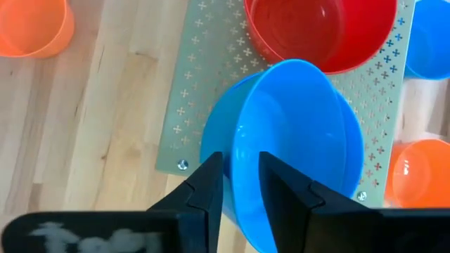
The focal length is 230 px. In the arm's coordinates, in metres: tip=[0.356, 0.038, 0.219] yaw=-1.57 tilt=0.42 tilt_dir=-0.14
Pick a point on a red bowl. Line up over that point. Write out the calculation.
Red bowl: pixel (330, 32)
Spot straight below the gripper: (220, 146)
Offset right in the image ≈ 0.091 m
Offset up in the image ≈ 0.109 m
Image right, in the arm's axes = (cos(yaw), sin(yaw)) = (cos(-1.57), sin(-1.57)) = (0.001, -1.000)
Image up, in the arm's axes = (-sin(yaw), cos(yaw)) = (1.000, 0.001)
Move = offset right × image right + offset up × image up = 0.091 × (0.001, -1.000) + 0.109 × (1.000, 0.001) = (0.109, -0.091) m
Goal = tip + move = (0.356, 0.038) + (0.109, -0.091) = (0.465, -0.053) m
Distance to move = √(0.109² + (-0.091)²) = 0.142 m
Already lined up (within 0.02 m)? 0.142 ≥ 0.02, so no
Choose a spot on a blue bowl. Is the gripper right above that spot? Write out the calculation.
Blue bowl: pixel (429, 48)
Spot straight below the gripper: (220, 146)
Offset right in the image ≈ 0.339 m
Offset up in the image ≈ 0.161 m
Image right, in the arm's axes = (cos(yaw), sin(yaw)) = (cos(-1.57), sin(-1.57)) = (0.001, -1.000)
Image up, in the arm's axes = (-sin(yaw), cos(yaw)) = (1.000, 0.001)
Move = offset right × image right + offset up × image up = 0.339 × (0.001, -1.000) + 0.161 × (1.000, 0.001) = (0.161, -0.339) m
Goal = tip + move = (0.356, 0.038) + (0.161, -0.339) = (0.517, -0.301) m
Distance to move = √(0.161² + (-0.339)²) = 0.375 m
Lined up (within 0.02 m)? 0.375 ≥ 0.02, so no
